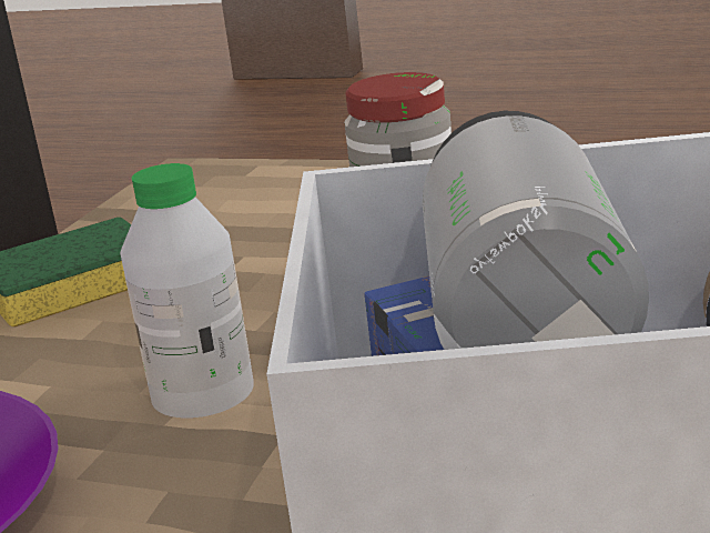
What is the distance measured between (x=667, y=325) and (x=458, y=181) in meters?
0.189

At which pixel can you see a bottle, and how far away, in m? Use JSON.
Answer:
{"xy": [184, 298], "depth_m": 0.548}

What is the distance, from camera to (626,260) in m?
0.383

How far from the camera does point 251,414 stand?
0.571 metres

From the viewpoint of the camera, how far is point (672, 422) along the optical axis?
1.192 feet

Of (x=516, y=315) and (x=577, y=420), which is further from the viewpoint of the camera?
(x=516, y=315)

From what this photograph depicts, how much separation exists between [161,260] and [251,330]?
5.13 inches

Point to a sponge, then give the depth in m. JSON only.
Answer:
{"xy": [56, 272], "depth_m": 0.703}

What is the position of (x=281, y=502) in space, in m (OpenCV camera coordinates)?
(-0.033, 0.106, 0.499)

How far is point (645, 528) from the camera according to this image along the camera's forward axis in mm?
381

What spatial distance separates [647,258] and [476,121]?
126mm

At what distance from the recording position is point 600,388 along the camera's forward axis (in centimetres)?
35.9

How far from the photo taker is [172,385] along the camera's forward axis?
569 mm

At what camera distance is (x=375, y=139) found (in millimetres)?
643

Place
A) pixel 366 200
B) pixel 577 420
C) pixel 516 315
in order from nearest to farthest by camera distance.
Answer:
pixel 577 420 → pixel 516 315 → pixel 366 200

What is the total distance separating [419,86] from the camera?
649 mm

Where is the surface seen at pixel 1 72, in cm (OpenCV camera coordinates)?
(-31.7, -17.4, 100.1)

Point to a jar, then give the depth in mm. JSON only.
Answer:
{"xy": [525, 239], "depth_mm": 378}
